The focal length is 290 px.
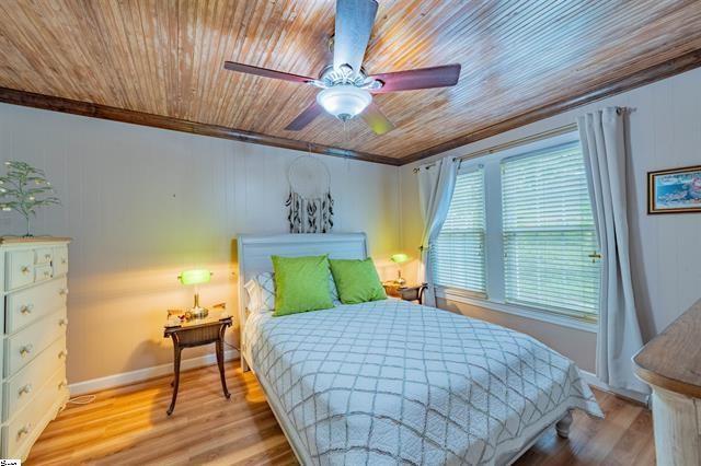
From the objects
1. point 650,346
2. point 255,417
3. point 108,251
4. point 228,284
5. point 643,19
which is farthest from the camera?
point 228,284

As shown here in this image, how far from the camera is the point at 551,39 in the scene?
177cm

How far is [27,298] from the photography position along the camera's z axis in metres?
1.76

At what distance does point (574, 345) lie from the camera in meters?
2.62

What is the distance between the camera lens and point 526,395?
1.56 meters

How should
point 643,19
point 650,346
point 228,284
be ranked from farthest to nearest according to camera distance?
point 228,284 → point 643,19 → point 650,346

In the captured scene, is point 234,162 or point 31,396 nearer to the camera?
point 31,396

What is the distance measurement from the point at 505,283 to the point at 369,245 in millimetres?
1788

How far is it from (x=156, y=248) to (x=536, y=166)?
382 centimetres

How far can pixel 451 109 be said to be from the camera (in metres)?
2.73

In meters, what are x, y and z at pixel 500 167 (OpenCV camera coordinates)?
(1.64, -0.72, 3.19)

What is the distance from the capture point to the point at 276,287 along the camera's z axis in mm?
2756

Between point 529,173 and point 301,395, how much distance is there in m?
2.90

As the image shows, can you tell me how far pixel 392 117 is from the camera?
2.87 meters

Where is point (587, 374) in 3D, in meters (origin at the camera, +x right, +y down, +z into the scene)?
(2.07, 1.24, 2.53)

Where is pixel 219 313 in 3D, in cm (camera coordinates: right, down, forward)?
(-120, 74, 267)

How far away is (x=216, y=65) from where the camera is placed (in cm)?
200

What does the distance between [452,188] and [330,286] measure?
6.44 feet

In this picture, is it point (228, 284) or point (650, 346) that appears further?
point (228, 284)

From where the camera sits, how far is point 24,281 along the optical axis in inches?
67.9

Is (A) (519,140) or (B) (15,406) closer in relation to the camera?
(B) (15,406)

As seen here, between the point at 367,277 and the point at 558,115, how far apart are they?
92.8 inches

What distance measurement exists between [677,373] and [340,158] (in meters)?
3.70
